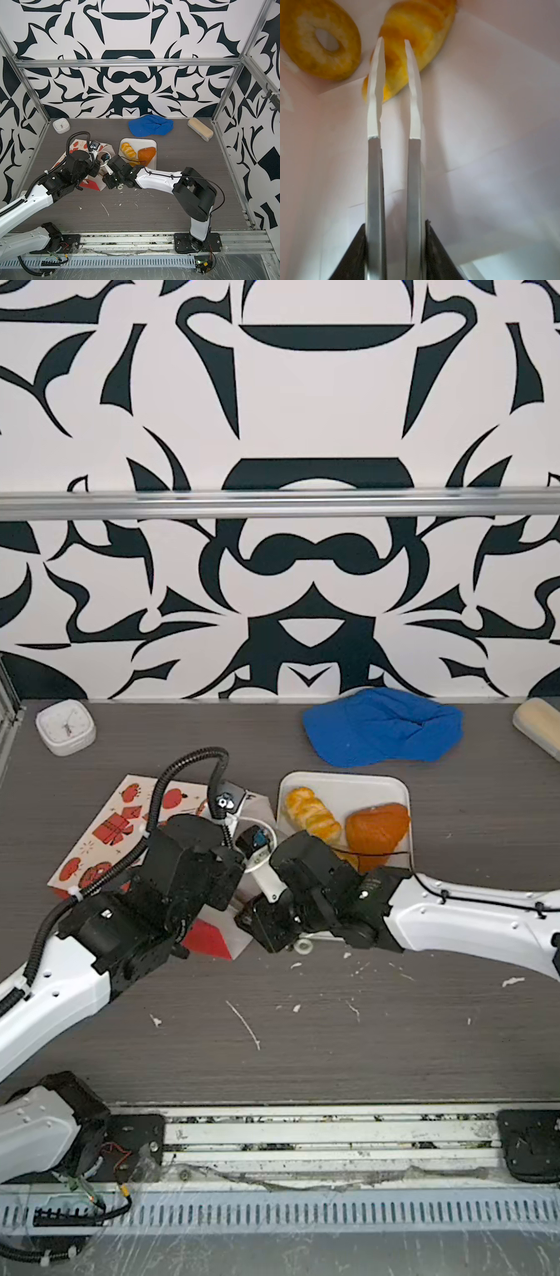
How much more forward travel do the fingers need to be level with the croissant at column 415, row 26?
12.7 centimetres
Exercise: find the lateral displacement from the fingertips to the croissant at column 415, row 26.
right: 2.1 centimetres
